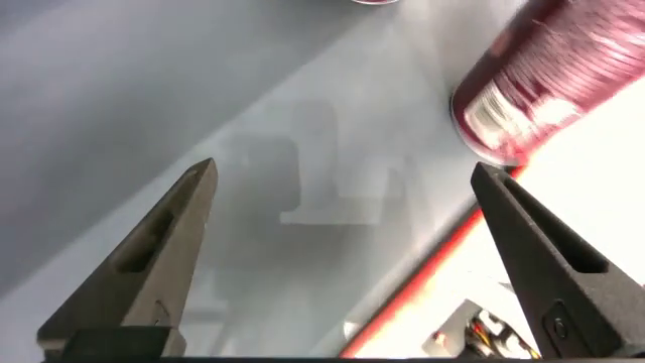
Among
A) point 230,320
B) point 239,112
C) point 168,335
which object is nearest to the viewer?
point 168,335

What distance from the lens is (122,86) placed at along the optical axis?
22.1 cm

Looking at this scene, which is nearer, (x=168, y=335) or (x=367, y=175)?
(x=168, y=335)

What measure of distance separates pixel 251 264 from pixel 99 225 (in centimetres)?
9.3

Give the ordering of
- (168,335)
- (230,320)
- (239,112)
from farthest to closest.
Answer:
(239,112), (230,320), (168,335)

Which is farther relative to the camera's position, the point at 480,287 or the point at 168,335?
the point at 480,287

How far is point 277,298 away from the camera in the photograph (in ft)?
0.593

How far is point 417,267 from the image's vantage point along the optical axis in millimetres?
189

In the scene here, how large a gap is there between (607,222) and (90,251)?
317mm

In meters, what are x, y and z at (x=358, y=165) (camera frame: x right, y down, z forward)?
(0.023, -0.014, 0.206)

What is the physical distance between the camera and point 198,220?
0.106 m

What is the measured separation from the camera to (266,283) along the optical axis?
0.600ft

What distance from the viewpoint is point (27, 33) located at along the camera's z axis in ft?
0.757

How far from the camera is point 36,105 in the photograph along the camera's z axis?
8.47 inches

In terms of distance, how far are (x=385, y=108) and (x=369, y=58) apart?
4.0cm

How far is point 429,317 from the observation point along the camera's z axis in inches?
7.21

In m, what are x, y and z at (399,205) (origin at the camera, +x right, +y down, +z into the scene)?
(0.047, 0.010, 0.198)

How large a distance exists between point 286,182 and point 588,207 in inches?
7.70

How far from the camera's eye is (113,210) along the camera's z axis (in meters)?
0.195

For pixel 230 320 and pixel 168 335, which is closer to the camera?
pixel 168 335

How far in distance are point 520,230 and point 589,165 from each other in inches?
6.87

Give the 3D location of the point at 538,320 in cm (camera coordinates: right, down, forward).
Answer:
(6.0, 3.6, 9.0)

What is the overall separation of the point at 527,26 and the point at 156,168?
212 millimetres
